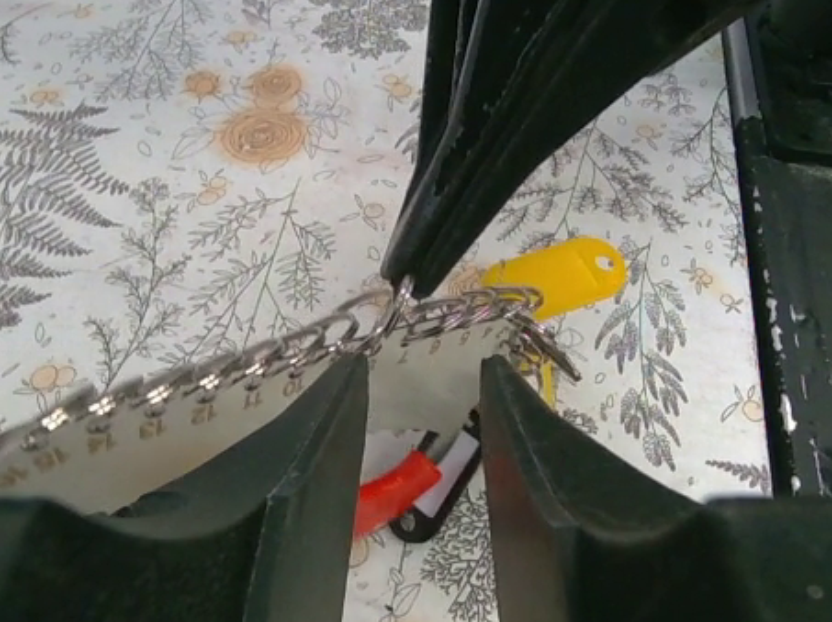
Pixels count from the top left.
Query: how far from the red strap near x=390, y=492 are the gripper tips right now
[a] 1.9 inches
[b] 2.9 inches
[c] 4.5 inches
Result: [b] 2.9 inches
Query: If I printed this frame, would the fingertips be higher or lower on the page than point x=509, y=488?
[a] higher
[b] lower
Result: [a] higher
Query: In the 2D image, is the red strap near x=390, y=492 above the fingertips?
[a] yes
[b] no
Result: [b] no
